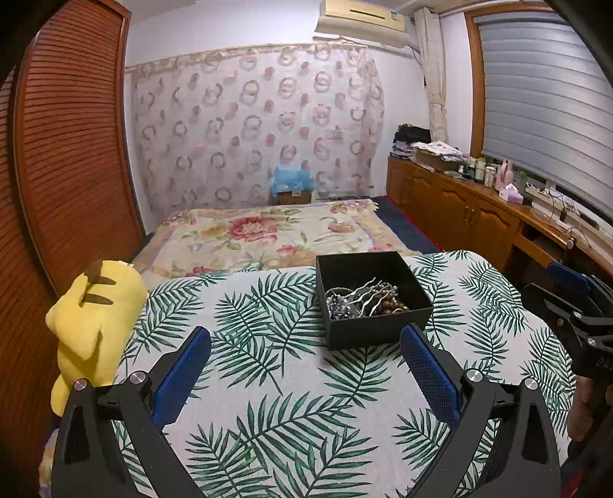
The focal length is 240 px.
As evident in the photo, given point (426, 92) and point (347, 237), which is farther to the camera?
point (426, 92)

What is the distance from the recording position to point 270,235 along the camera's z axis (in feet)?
3.749

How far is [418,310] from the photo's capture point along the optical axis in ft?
0.788

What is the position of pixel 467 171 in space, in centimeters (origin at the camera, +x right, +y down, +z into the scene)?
(128.2, -71.2, 144.8)

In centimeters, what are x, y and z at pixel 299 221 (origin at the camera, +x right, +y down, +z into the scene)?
(-3.5, -21.0, 126.6)

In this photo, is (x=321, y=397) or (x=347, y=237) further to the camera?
(x=347, y=237)

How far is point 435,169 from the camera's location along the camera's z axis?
154.5cm

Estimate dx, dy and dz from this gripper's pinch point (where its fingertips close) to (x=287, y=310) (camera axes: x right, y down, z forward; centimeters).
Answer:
(-2.7, 3.5, 19.5)

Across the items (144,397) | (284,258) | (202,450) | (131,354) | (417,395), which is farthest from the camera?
(284,258)

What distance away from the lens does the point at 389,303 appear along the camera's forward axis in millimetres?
291

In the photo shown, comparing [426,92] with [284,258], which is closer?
[284,258]

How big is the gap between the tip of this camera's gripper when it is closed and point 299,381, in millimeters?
141

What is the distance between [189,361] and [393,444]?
0.671 ft

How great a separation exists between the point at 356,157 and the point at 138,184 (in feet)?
6.806

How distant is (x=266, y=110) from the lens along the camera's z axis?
1709mm

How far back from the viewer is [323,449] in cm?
16.7

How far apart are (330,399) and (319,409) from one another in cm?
1.7

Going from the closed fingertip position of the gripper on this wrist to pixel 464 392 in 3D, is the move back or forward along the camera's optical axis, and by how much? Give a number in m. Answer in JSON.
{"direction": "back", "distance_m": 0.073}

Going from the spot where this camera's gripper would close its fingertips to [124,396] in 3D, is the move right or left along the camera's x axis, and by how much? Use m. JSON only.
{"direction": "left", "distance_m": 0.058}

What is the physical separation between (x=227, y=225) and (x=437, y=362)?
128.7 cm

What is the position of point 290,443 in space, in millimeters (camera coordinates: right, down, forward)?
(-14, 172, 173)

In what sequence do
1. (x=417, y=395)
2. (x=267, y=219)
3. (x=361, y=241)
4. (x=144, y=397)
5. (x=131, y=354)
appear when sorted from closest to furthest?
(x=144, y=397)
(x=417, y=395)
(x=131, y=354)
(x=361, y=241)
(x=267, y=219)

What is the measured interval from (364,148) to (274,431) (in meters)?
2.261

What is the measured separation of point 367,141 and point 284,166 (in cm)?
82.6

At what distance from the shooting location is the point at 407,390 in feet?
0.699

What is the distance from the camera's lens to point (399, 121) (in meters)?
1.907

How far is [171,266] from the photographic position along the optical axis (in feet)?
2.802
